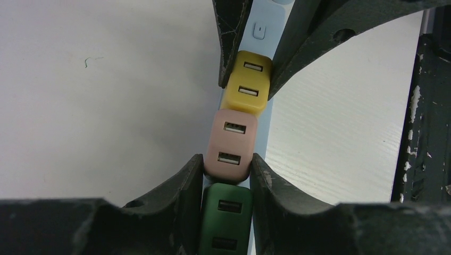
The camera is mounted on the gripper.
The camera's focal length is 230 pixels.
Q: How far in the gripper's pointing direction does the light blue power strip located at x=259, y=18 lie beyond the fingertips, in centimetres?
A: 13.1
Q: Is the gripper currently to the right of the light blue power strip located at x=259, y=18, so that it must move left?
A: no
